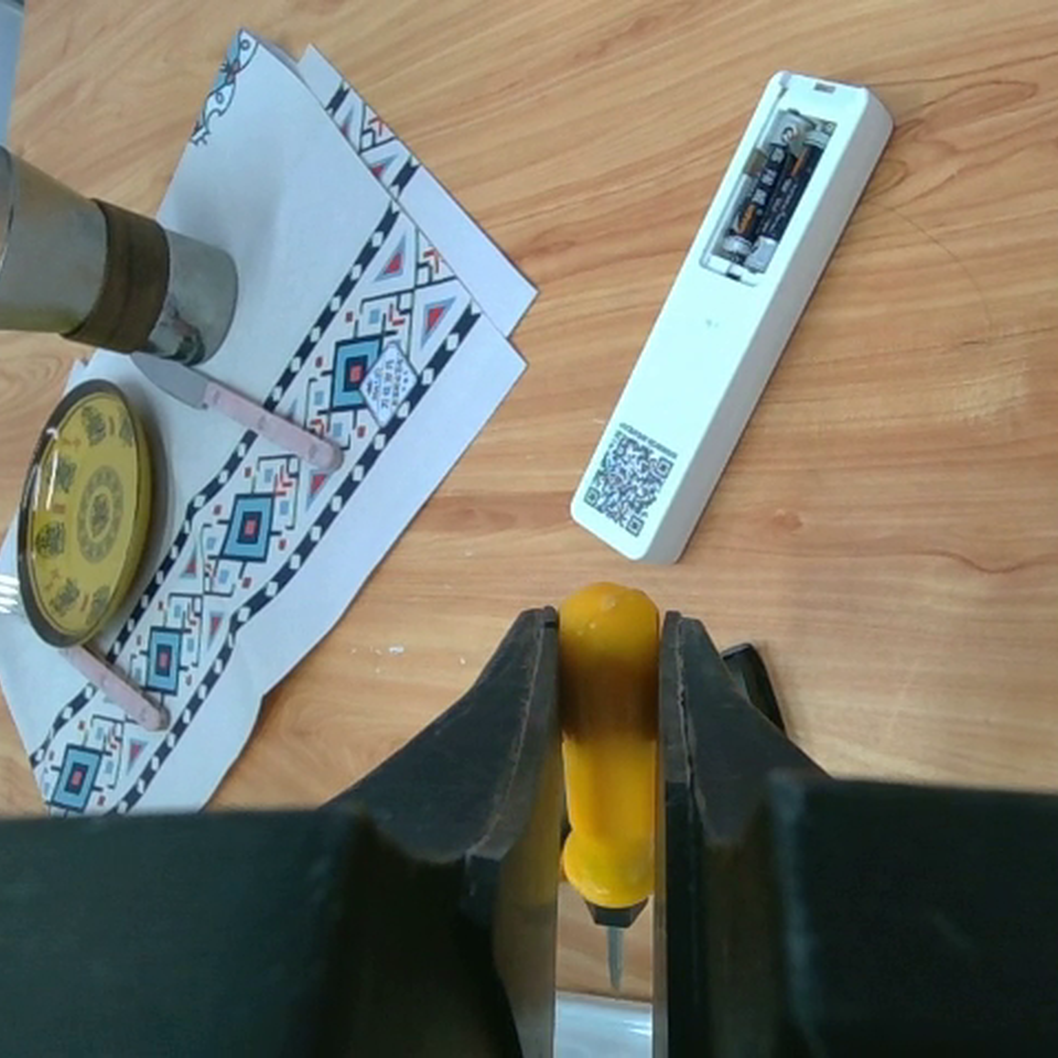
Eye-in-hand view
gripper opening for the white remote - 1.5 in.
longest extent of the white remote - 5.8 in.
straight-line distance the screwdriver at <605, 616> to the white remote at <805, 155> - 7.3 in.
